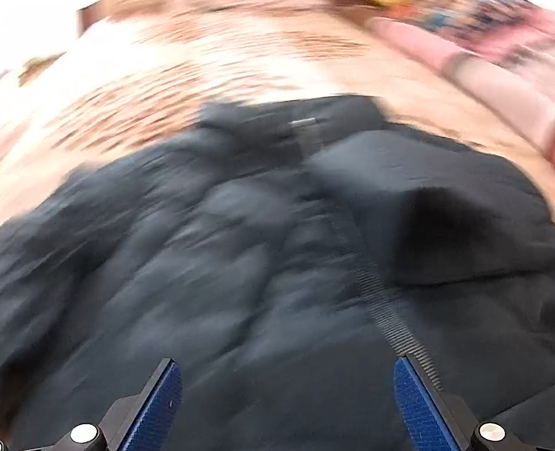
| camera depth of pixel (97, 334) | 21 cm |
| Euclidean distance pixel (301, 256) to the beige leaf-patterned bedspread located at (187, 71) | 55 cm |
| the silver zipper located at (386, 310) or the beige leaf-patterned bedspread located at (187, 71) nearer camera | The silver zipper |
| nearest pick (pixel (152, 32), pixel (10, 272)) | Pixel (10, 272) |
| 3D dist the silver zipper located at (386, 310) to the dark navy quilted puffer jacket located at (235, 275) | 11 cm |
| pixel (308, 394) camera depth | 18 cm |
